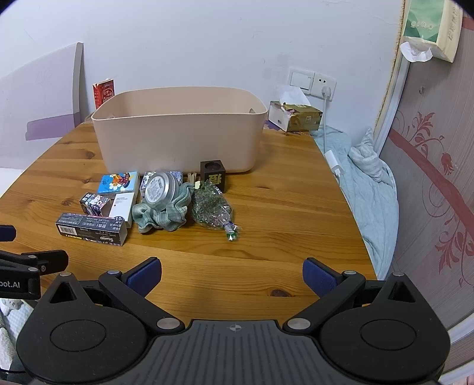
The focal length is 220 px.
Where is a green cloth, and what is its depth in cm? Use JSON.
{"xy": [171, 218], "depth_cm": 26.7}
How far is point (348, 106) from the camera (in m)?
0.693
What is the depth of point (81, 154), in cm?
42.5
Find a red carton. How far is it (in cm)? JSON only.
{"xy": [104, 91], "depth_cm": 50.3}
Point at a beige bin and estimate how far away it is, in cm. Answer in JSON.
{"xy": [173, 128], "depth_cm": 30.2}
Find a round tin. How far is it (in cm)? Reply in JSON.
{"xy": [162, 189], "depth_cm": 27.7}
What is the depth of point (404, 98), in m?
0.555
